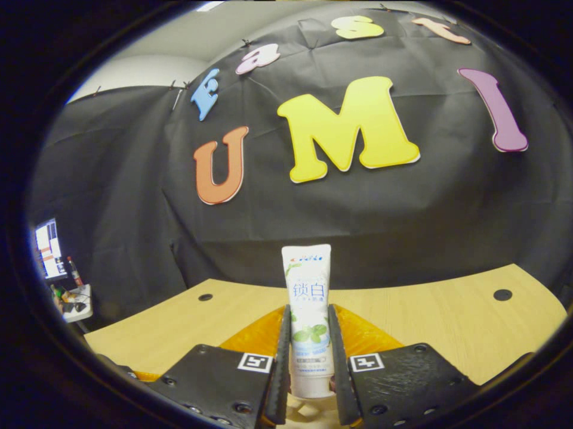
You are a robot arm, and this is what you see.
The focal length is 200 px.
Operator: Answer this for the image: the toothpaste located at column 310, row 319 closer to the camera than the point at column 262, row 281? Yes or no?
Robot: yes
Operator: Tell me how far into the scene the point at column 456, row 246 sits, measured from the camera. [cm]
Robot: 31.3 cm
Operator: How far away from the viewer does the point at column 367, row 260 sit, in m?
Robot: 0.433 m
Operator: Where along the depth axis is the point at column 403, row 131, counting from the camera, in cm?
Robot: 35.2 cm
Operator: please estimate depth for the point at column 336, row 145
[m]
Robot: 0.447 m
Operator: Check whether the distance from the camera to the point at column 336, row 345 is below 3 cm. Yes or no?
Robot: no
